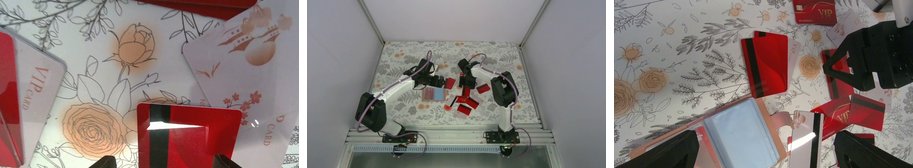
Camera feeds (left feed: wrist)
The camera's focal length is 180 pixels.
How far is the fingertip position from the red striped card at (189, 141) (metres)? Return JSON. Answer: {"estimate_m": 0.018}
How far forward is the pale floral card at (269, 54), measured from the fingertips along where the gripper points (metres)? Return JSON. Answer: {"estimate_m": 0.009}
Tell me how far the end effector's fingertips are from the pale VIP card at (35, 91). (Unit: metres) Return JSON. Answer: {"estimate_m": 0.081}
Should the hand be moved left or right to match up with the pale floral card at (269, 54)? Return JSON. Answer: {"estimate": "right"}
